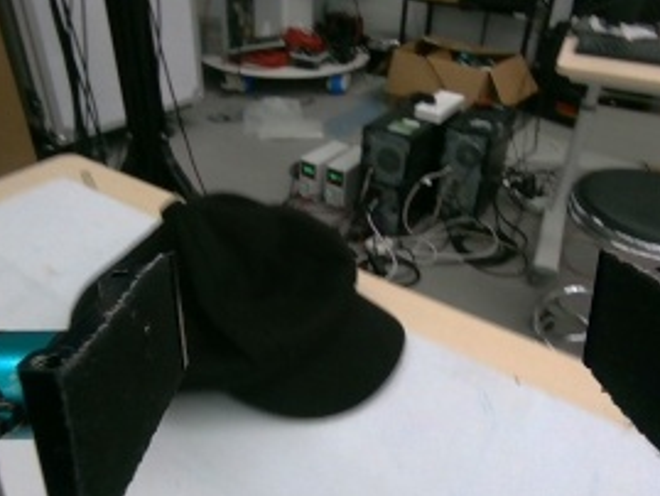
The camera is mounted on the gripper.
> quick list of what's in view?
A cap on a table, gripper jaws, a stool, an open cardboard box, dark computer-like boxes, and lots of cables.
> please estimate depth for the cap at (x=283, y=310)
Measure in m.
0.383m
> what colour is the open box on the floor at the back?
Cardboard brown
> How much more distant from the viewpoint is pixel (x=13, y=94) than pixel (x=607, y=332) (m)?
1.730m
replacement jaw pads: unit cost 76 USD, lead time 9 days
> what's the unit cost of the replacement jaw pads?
The replacement jaw pads cost 76 USD per unit.
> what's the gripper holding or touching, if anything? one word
Nothing
